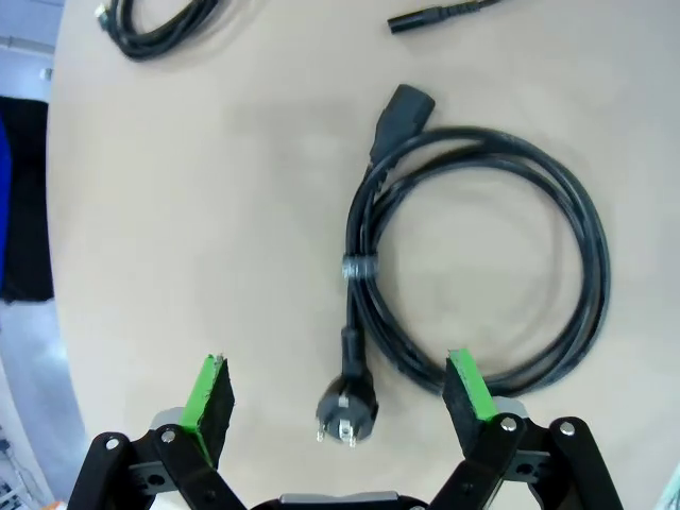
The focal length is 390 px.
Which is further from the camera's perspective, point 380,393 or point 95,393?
point 95,393

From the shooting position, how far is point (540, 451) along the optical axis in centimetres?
8.5

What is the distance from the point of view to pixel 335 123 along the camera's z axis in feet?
0.724

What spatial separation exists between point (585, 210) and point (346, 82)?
0.156 m

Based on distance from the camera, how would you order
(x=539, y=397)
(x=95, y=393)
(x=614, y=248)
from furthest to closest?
(x=95, y=393) → (x=539, y=397) → (x=614, y=248)

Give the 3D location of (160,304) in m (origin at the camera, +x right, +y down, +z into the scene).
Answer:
(-0.141, 0.034, 0.283)

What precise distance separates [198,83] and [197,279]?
143mm

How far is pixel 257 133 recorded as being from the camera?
0.236 meters

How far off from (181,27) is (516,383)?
1.054 feet

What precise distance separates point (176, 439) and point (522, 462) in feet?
0.307

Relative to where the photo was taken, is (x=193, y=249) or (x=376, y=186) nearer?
(x=376, y=186)

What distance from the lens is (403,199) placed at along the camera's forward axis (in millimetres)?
216

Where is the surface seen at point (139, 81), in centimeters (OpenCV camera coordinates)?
(-16.0, -14.6, 25.9)

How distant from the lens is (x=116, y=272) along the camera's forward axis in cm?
29.5

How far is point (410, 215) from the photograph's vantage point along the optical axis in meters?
0.217

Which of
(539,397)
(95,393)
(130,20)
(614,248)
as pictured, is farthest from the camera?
(95,393)

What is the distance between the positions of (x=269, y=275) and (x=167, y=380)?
0.474ft

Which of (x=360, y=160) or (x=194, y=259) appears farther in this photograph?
(x=194, y=259)

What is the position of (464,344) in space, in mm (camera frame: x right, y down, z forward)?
(76, 50, 219)

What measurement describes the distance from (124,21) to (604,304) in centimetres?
41.0

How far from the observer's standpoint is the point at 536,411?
21.2cm

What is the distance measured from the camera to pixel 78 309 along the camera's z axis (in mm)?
324

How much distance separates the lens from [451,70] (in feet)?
0.641
